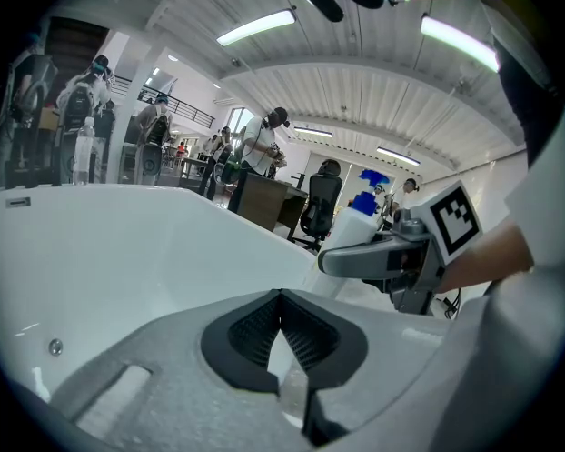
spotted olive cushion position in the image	spotted olive cushion not found
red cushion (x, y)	red cushion not visible
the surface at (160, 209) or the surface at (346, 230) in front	surface at (346, 230)
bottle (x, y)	(352, 233)
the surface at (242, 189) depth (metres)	1.45
